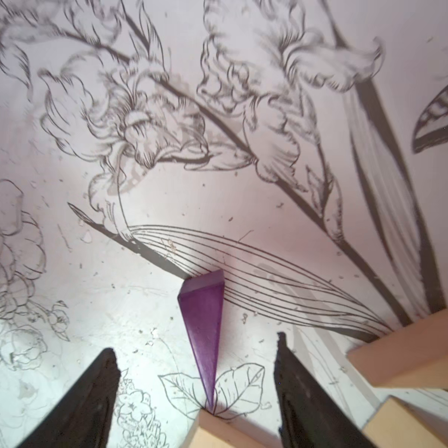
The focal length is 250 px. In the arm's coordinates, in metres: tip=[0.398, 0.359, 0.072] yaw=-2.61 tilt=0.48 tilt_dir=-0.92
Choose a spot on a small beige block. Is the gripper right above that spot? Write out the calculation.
Small beige block: at (445, 352)
Spot straight below the gripper: (200, 327)
Error right in the image: about 0.120 m
Error up in the image: about -0.009 m
Image right, in the arm's axes = (cos(yaw), sin(yaw)) = (cos(-2.61), sin(-2.61)) = (-0.862, -0.507)
Image up, in the arm's axes = (-sin(yaw), cos(yaw)) = (0.507, -0.862)
Move = error right * image right + error up * image up = 0.120 * (-0.862, -0.507) + (-0.009) * (0.507, -0.862) = (-0.108, -0.053) m
Goal = tip + move = (0.398, 0.359) + (-0.108, -0.053) = (0.290, 0.306) m
Length of the move = sqrt((-0.108)^2 + (-0.053)^2) = 0.120 m
Lined up (within 0.02 m)? 0.120 >= 0.02, so no
